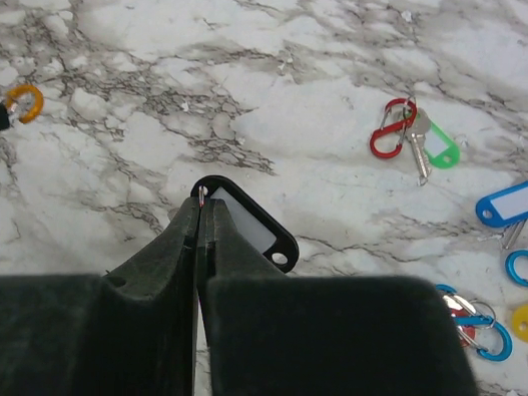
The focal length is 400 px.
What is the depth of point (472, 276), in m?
0.246
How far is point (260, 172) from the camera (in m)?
0.290
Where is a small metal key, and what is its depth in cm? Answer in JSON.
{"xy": [416, 132], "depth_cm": 28.6}
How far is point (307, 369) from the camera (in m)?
0.030
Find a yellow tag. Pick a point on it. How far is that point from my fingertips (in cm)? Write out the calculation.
Where the fingertips would meet: pixel (203, 205), depth ≈ 14.9 cm
Yellow tag: pixel (525, 320), depth ≈ 22.9 cm
Ahead = object depth − fingertip depth = 22.9 − 14.9 = 8.0 cm
Right of the fingertips ≈ 18.6 cm
Down from the fingertips ≈ 7.7 cm
Total distance = √(ahead² + right² + down²) = √(8.0² + 18.6² + 7.7²) = 21.7 cm
